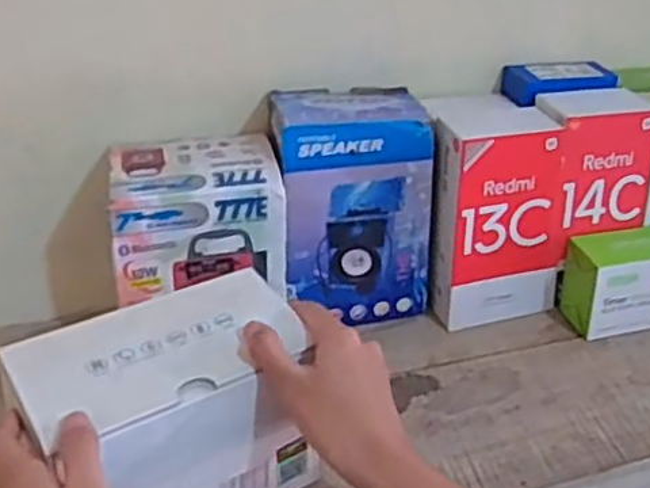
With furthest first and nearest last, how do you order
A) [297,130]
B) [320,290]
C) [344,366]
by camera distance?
[320,290] > [297,130] > [344,366]

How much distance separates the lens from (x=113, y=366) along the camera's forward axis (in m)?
0.479

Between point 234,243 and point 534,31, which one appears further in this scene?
point 534,31

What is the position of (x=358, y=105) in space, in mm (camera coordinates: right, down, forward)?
(27, -109, 626)

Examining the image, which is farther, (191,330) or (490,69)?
(490,69)

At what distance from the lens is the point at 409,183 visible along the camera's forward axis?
636 mm

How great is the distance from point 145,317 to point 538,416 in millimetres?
279

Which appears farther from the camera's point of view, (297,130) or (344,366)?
(297,130)

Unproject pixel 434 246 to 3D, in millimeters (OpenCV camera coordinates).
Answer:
(94, 1, 678)

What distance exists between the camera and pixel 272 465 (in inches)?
20.31

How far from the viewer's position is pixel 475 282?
65.9 centimetres

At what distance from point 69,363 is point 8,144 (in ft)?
0.809

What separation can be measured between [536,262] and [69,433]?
15.13 inches

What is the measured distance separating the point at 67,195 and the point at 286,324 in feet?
0.866

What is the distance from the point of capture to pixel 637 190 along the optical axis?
65.6 centimetres

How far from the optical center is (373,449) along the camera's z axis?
0.429m

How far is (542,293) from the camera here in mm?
682

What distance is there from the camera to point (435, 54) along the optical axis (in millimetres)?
668

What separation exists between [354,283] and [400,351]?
6.6cm

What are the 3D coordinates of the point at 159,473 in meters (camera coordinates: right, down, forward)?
(-0.084, 0.122, 0.489)

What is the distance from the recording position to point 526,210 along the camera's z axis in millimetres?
640

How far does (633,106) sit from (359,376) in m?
0.336

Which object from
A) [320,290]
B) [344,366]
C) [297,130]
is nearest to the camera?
[344,366]
